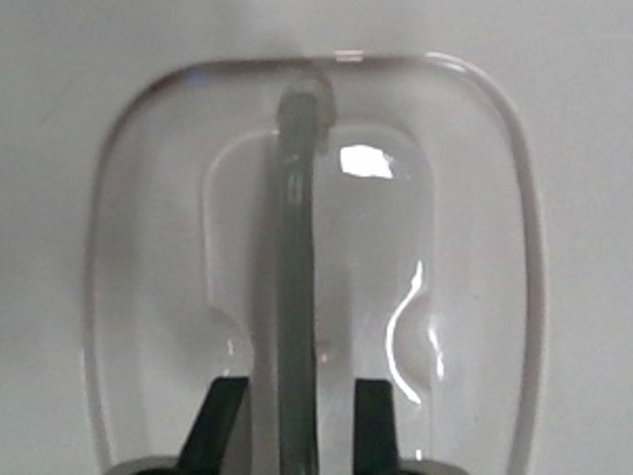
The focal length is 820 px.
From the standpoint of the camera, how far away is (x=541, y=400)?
0.196 m

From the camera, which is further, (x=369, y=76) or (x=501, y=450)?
(x=501, y=450)

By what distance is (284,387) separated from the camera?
17.7cm

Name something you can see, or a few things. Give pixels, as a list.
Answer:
- clear handle [297,244]

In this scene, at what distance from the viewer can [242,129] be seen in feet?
0.574

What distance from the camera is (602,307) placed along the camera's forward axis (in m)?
0.193

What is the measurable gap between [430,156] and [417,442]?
0.232 ft

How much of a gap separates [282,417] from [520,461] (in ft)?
0.210

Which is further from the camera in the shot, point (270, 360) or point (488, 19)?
point (270, 360)

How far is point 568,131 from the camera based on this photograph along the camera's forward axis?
0.589 feet

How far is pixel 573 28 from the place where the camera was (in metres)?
0.172

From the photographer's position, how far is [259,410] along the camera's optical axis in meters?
0.195

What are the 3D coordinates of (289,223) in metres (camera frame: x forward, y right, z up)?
(0.175, -0.006, 0.003)

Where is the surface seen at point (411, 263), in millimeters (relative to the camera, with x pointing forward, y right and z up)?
(189, 22, -6)

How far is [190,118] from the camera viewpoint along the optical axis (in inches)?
6.79

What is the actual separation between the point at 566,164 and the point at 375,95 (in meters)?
0.047

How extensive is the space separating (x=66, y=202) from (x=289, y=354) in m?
0.056
